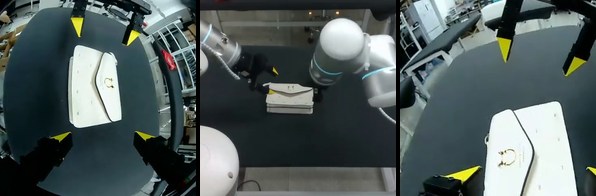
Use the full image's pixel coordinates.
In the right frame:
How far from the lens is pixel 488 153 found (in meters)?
0.239

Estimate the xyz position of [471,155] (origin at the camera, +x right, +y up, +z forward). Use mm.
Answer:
(-64, -123, 311)

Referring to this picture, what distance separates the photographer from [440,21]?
4266 millimetres

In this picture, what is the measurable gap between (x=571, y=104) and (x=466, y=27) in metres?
1.891

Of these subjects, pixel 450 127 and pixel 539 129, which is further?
pixel 450 127

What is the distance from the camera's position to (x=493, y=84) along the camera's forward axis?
474mm

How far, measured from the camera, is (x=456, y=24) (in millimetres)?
2459

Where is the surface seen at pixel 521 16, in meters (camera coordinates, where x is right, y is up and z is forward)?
(0.182, 0.808, 1.315)

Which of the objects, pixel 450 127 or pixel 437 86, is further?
pixel 437 86

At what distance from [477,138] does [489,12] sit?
1440 millimetres

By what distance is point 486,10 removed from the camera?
4.543 ft

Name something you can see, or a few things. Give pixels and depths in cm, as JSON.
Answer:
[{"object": "gold clasp", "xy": [508, 158], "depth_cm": 20.8}]

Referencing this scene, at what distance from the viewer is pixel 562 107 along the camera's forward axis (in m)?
0.310

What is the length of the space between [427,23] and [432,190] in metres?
4.774

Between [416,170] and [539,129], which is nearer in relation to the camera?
[539,129]

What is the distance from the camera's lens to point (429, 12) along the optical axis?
147.20 inches

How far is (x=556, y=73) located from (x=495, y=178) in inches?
12.82

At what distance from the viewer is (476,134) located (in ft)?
1.142
